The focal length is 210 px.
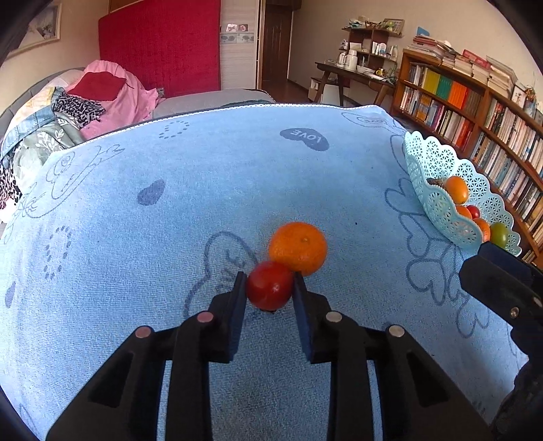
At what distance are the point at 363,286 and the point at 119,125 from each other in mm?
1373

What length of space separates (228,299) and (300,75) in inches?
185.41

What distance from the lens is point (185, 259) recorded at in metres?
0.146

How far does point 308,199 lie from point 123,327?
18.9 cm

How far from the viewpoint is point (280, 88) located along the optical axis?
3.476 metres

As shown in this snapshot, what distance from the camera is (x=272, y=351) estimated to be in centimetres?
11.0

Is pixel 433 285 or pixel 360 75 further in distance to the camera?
pixel 360 75

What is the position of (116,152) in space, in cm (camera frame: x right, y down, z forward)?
(-22.7, -10.7, 23.6)

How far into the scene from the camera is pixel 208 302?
0.421 ft

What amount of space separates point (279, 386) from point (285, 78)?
5584 millimetres

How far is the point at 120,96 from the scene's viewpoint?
98.1 cm

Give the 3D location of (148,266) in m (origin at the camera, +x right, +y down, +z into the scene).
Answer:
(-0.092, 0.032, 0.138)

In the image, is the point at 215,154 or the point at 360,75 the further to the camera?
the point at 360,75

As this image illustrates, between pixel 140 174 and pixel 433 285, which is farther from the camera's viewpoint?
pixel 140 174

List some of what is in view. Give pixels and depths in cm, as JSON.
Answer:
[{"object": "blue towel", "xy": [204, 190], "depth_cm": 19.3}, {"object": "dimpled orange mandarin", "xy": [299, 248], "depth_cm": 12.8}, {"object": "small red tomato", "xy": [270, 286], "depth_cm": 10.8}]

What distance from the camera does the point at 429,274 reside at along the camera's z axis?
0.145m

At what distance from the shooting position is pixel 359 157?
25.1 cm

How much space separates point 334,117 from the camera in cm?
34.5
